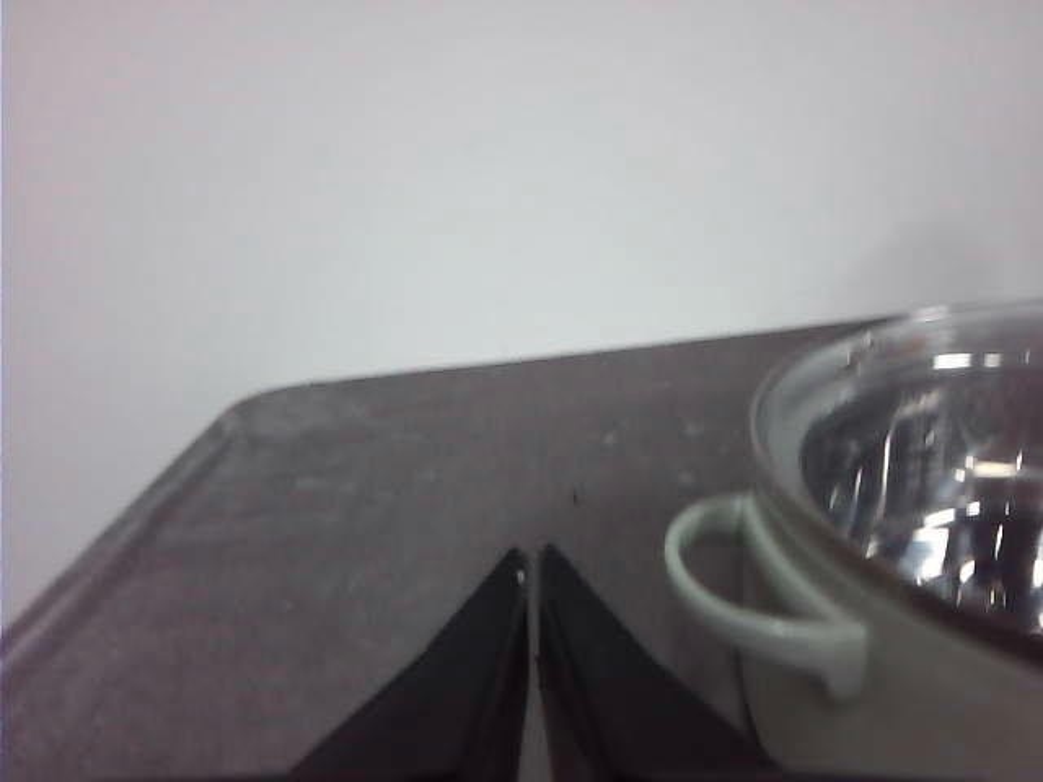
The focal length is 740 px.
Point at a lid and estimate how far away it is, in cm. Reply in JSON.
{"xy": [900, 432], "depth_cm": 31.6}
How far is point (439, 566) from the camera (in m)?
0.46
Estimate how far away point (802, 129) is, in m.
0.69
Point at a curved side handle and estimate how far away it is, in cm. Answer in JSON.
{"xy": [823, 644], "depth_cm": 19.6}
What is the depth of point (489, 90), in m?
0.69
